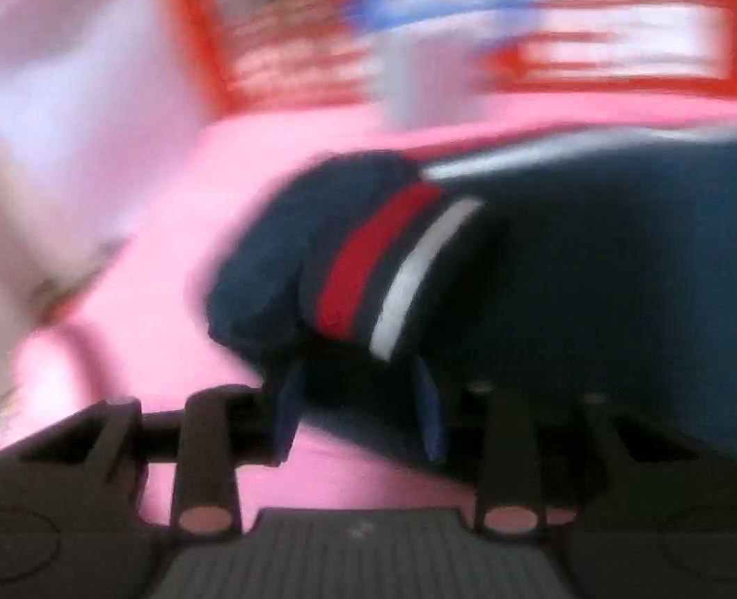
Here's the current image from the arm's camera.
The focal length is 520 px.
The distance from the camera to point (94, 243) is 10.5 in.
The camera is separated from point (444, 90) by 10.1 in.
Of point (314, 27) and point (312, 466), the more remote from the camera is point (314, 27).
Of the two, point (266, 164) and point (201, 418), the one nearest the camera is point (201, 418).
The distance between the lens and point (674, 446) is 3.0 in.
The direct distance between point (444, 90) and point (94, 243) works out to 8.4 in.
